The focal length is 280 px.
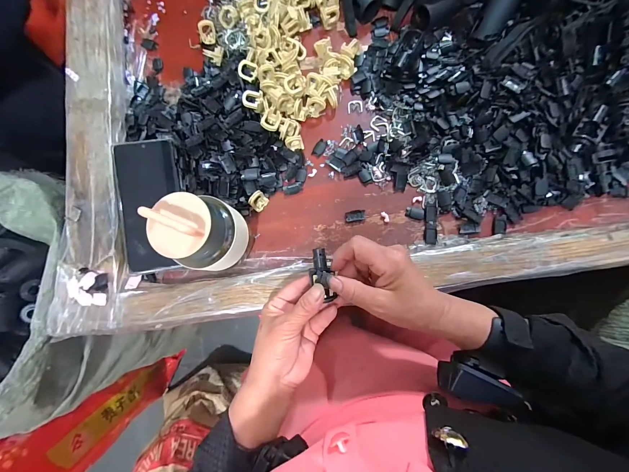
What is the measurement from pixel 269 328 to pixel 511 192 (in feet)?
1.011

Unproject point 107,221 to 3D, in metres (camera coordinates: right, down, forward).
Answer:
(-0.253, -0.018, 0.344)

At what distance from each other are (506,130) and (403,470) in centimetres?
34.8

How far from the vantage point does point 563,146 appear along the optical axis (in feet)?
1.030

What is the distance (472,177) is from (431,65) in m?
0.150

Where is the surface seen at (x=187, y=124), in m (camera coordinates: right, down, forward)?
(-0.157, -0.139, 0.351)

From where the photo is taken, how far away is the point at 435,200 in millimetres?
341

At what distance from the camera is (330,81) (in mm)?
354

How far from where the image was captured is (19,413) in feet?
1.164

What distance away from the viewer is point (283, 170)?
0.363m

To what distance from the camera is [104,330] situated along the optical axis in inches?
13.40

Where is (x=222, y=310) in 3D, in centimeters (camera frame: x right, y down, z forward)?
(-10.8, 8.7, 33.2)

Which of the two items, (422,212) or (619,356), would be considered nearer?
(619,356)

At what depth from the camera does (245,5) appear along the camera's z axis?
1.225ft

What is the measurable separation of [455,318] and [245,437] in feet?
0.693

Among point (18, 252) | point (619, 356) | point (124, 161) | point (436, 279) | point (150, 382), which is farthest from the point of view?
point (150, 382)

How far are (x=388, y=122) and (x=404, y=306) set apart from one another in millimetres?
236

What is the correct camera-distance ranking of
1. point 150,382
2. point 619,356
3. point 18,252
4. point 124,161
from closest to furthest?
point 619,356 → point 124,161 → point 18,252 → point 150,382

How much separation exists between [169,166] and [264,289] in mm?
201

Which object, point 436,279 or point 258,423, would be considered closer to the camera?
point 258,423

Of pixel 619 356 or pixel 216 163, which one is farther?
pixel 216 163

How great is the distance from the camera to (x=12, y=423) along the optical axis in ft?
1.182

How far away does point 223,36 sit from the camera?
38.5 centimetres
